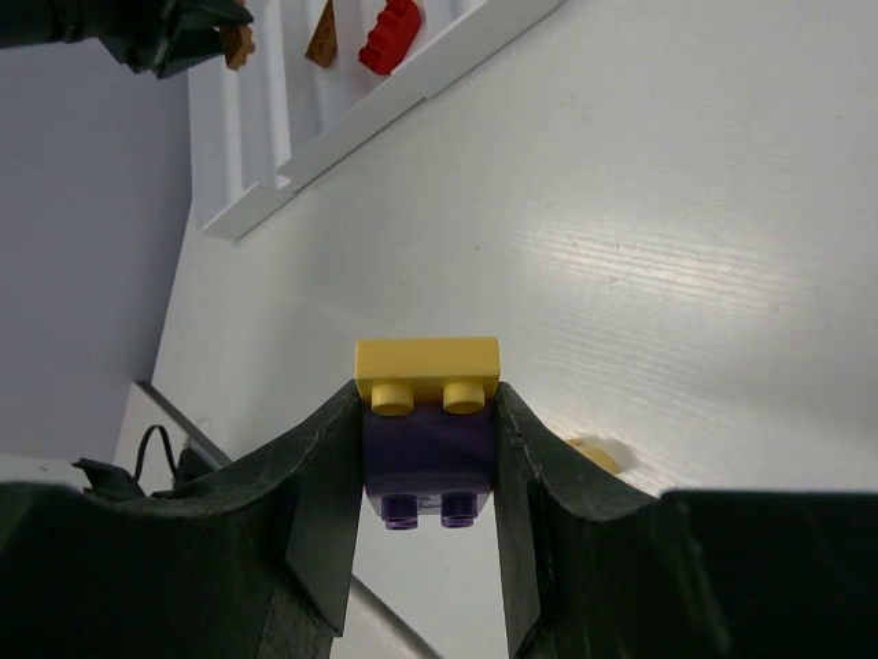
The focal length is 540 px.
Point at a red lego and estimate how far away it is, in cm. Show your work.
Location: (391, 37)
Endpoints: (376, 27), (410, 45)
Apparent size = sqrt((410 - 376)**2 + (45 - 27)**2) = 38 px
True size ~ 3.2 cm
Distance = focal length * true size / apparent size = 540 * 3.2 / 38 = 45.5 cm
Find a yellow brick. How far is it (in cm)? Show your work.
Location: (401, 374)
Endpoints: (355, 377), (498, 375)
Apparent size = sqrt((498 - 355)**2 + (377 - 375)**2) = 143 px
True size ~ 3.2 cm
Distance = focal length * true size / apparent size = 540 * 3.2 / 143 = 12.1 cm
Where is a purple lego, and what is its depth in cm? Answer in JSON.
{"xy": [428, 459], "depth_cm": 12.6}
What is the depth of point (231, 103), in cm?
65.2
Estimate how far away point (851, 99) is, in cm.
24.8
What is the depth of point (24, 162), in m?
0.607
